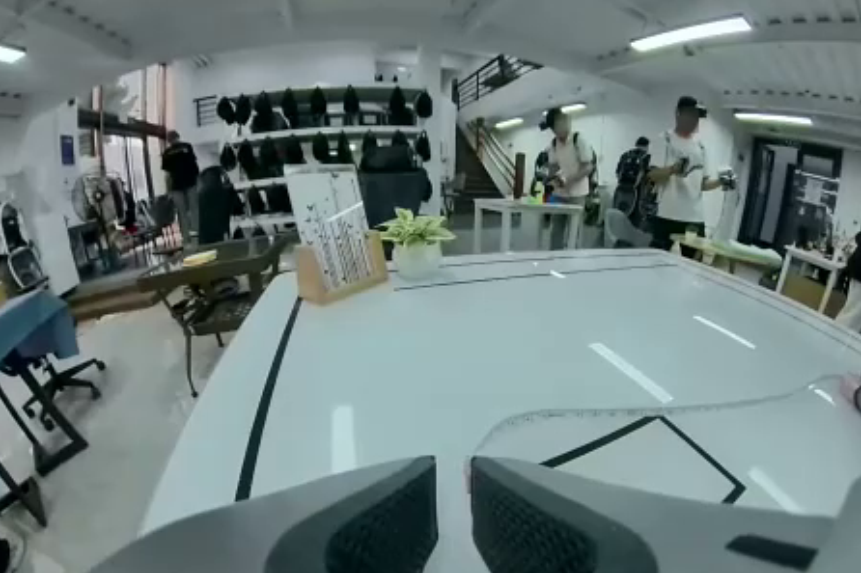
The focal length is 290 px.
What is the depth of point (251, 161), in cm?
217.0
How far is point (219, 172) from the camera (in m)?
1.633
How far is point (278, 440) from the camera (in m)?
0.136
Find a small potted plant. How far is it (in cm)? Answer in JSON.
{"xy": [416, 240], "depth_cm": 32.4}
